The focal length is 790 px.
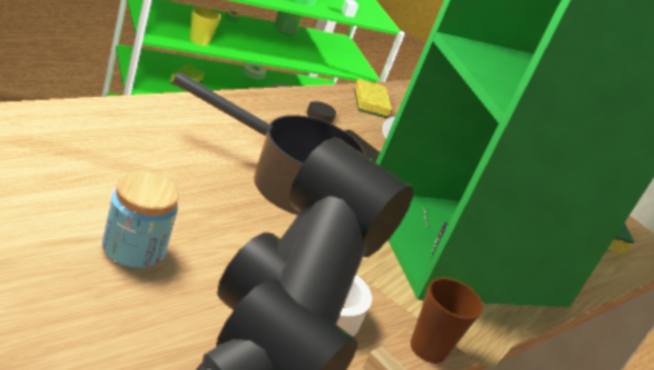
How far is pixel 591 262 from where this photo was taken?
1267 mm

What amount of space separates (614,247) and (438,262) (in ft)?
1.774

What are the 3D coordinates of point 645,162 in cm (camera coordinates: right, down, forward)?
(47.5, -3.3, 115.9)

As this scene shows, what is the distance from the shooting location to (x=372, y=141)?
159.5cm

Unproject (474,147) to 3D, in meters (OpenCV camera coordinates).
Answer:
(0.264, -0.067, 1.404)

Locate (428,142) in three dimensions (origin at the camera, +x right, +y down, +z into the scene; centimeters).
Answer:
(17.6, -7.3, 136.9)

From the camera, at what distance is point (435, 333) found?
1063 mm

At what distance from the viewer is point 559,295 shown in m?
1.295

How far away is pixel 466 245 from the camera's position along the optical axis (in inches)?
45.77

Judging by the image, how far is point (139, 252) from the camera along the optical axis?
1047 mm

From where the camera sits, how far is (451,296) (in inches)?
43.74

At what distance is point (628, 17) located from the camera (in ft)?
3.248

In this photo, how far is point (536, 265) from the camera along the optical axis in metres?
1.234
